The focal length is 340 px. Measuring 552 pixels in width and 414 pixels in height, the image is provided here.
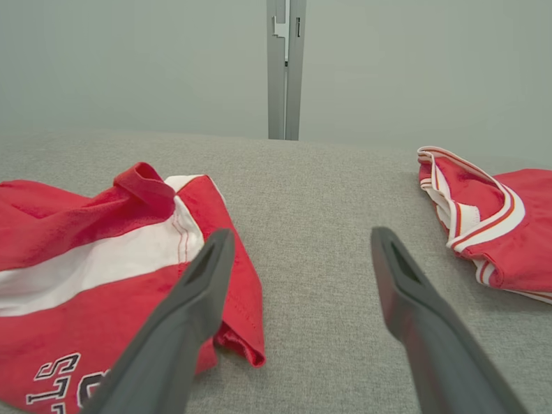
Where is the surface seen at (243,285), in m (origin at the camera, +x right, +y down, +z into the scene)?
(-0.021, 0.050, 0.218)

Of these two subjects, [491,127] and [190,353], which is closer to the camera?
[190,353]

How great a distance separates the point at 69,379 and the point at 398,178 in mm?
343

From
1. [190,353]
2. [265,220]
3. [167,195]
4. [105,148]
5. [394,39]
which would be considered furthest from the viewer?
[394,39]

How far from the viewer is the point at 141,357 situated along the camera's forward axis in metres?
0.067

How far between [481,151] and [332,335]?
26.34 inches

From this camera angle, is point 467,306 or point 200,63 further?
point 200,63

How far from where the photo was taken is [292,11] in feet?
2.038

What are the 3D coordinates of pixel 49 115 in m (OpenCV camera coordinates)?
(-0.515, -0.208, 0.786)

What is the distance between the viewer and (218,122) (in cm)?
75.4

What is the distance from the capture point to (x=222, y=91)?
71.5 centimetres

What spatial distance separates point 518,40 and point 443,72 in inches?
5.35

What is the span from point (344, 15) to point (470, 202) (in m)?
0.465

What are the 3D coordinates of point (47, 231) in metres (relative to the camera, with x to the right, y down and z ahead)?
(-0.144, 0.015, 0.217)

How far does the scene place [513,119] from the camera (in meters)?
0.672

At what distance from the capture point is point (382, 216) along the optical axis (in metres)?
0.319

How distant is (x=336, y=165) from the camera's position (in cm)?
40.5

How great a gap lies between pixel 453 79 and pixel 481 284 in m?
0.528

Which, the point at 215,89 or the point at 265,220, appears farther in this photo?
the point at 215,89

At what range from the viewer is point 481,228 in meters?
0.259

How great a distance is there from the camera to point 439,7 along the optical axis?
582 millimetres

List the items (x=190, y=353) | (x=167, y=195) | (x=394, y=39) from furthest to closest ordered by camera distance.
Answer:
1. (x=394, y=39)
2. (x=167, y=195)
3. (x=190, y=353)

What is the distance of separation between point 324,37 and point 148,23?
0.334m
